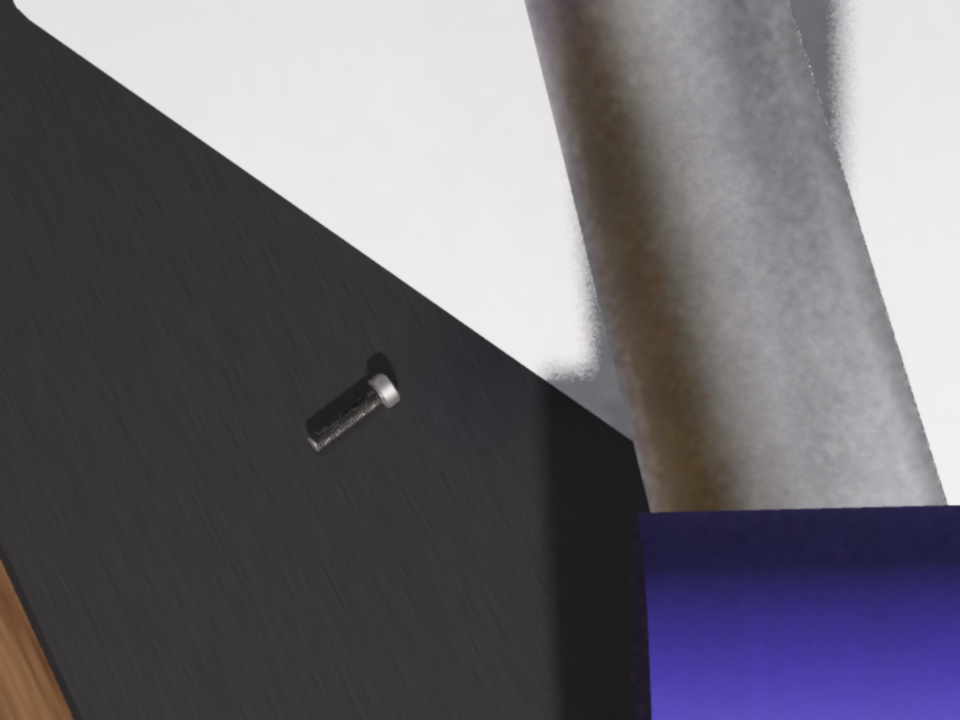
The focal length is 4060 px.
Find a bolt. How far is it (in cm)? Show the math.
Pixel: (357, 410)
Opposite edges: (312, 444), (392, 384)
Size in pixels = sqrt((392 - 312)^2 + (444 - 384)^2) = 100 px
Real size ≈ 2.8 cm
Distance = focal length * real size / size in pixels = 4060 * 2.8 / 100 = 113.7 cm
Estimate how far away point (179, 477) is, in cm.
112.1
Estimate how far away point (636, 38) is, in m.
0.875
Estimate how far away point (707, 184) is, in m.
0.841
